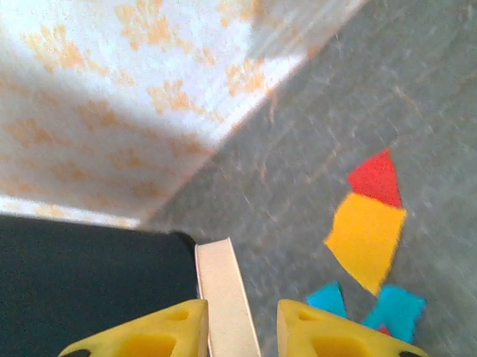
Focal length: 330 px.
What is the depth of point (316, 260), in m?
0.29
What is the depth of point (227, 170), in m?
0.44
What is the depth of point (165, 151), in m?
0.47
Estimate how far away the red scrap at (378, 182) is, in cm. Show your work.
True span ≈ 3.6 cm
Edge pixels: (354, 191), (396, 177)
Apparent span = sqrt((396 - 354)^2 + (191 - 177)^2) = 44 px
Distance from the camera = focal length * true span / apparent span = 330 * 3.6 / 44 = 27.0 cm
